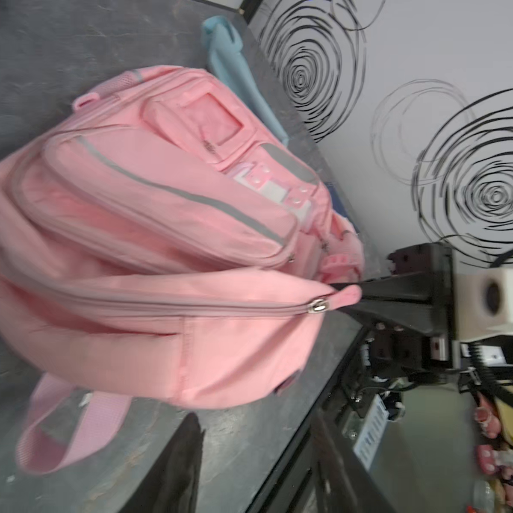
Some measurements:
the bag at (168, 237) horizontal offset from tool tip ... 6 centimetres left.
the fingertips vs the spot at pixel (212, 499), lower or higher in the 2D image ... Higher.
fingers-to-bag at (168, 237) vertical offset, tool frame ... 1 centimetre up.
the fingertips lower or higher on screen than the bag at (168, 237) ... Lower.
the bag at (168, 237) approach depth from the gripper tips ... 13 centimetres.
